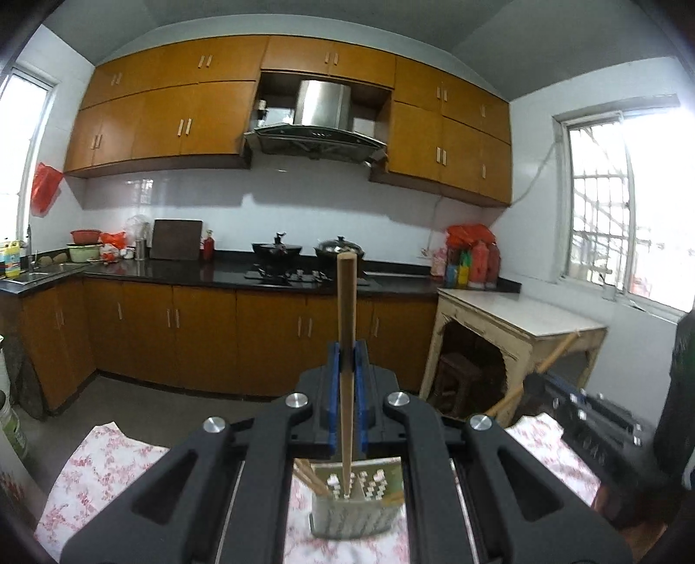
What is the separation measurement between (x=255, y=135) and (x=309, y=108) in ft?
1.317

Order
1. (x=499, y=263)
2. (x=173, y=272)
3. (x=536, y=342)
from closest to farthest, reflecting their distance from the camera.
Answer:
(x=536, y=342) < (x=173, y=272) < (x=499, y=263)

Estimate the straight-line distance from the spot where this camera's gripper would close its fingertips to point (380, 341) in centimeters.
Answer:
148.0

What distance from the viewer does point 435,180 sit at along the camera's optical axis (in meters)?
1.643

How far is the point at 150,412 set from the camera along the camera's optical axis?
43.23 inches

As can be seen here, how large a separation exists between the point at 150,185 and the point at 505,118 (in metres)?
2.973

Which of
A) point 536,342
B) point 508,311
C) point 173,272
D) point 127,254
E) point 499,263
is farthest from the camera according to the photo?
point 499,263

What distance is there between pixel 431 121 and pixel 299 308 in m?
1.528

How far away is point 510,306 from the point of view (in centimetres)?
123.3

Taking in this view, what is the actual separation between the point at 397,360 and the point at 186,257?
1624mm

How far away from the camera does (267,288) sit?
1.359m

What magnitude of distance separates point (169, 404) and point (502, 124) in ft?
10.458

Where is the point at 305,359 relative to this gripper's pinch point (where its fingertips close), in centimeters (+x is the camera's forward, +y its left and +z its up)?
(135.7, 23.7, -40.2)

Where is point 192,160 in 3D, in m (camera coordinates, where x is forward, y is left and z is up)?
(1.401, 1.013, 0.808)

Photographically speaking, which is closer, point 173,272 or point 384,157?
point 173,272

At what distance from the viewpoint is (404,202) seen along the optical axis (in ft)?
6.597

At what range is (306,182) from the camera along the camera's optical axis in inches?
72.15

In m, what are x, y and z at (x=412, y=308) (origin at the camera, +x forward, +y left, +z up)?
(1.557, -0.389, -0.148)

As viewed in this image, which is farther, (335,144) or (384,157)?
(384,157)

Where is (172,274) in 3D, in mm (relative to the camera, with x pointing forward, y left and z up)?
(1303, 1006, 50)

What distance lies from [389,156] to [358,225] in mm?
596

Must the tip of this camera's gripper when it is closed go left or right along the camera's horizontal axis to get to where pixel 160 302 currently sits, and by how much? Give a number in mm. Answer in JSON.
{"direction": "left", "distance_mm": 1047}

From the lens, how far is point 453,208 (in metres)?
2.110

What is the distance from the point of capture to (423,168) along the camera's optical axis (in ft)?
5.267

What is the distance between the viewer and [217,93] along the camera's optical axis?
1.220 m

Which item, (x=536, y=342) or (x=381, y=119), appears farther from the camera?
(x=381, y=119)

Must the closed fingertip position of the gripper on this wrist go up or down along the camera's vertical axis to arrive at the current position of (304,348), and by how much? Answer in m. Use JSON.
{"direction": "down", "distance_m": 0.335}
